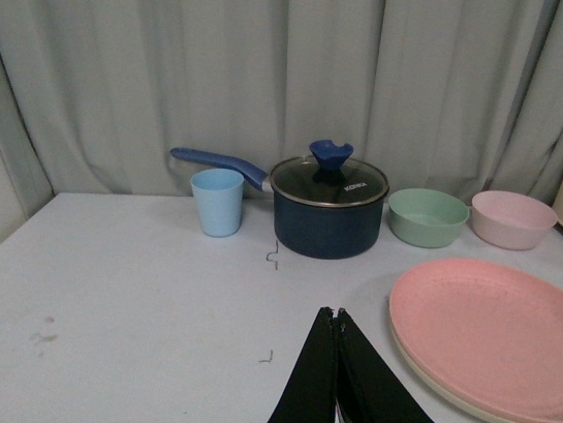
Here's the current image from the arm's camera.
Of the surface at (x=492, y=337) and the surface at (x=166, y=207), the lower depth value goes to the surface at (x=492, y=337).
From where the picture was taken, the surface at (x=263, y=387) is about 38.7 centimetres away.
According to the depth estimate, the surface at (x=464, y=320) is 45.9 centimetres from the camera.
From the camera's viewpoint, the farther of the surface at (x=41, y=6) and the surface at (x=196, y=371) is the surface at (x=41, y=6).
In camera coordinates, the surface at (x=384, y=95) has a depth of 59.8 centimetres.
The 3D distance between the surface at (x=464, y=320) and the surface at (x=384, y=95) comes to 32.7 centimetres.
